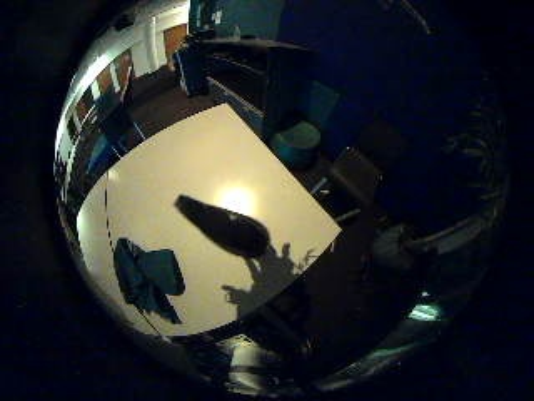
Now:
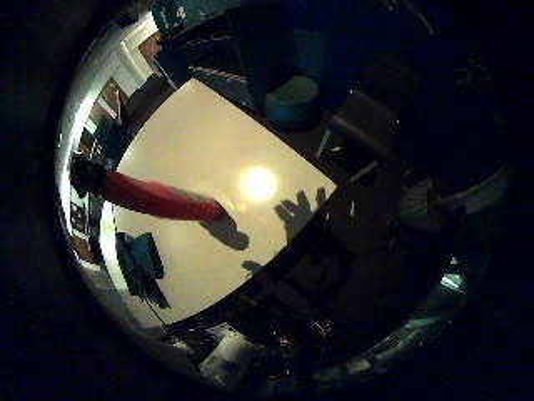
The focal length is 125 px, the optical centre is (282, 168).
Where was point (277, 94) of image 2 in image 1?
[285, 135]
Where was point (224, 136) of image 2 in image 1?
[267, 180]
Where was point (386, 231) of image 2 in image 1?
[360, 267]
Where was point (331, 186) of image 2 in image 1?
[338, 229]
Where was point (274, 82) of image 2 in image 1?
[284, 123]
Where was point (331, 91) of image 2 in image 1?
[329, 141]
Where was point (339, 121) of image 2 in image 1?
[335, 173]
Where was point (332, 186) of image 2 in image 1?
[339, 229]
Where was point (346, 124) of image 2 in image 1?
[340, 176]
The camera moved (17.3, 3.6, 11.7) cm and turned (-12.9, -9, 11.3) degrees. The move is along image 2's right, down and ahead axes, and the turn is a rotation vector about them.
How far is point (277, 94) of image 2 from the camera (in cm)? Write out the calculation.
In image 1: (285, 135)
Lens distortion: too large to triangulate
Depth by eye ≈ 99.2 cm
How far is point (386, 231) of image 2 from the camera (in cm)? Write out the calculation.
In image 1: (360, 267)
Lens distortion: too large to triangulate
Depth by eye ≈ 90.4 cm
